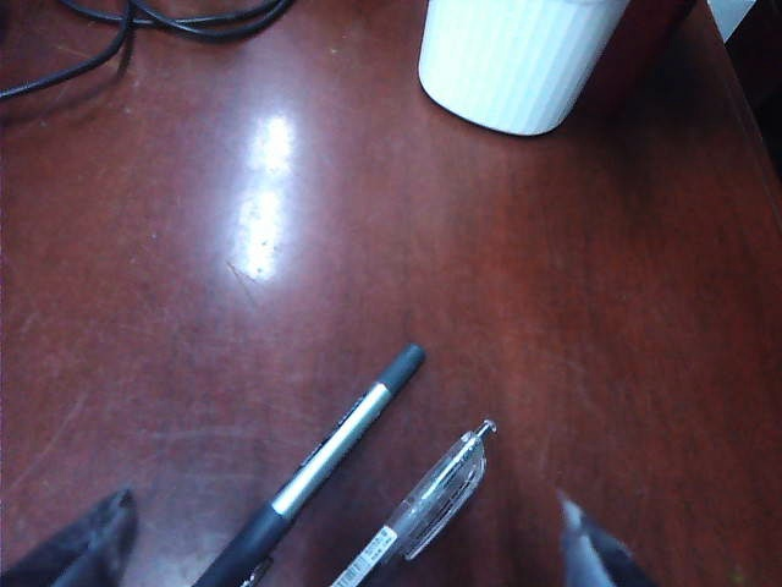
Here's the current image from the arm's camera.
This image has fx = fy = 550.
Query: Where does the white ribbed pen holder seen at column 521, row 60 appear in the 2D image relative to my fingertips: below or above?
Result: Above
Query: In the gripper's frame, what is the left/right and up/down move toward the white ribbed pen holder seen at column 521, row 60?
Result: Right 6cm / up 5cm
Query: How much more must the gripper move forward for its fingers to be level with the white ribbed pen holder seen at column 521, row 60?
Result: 21cm
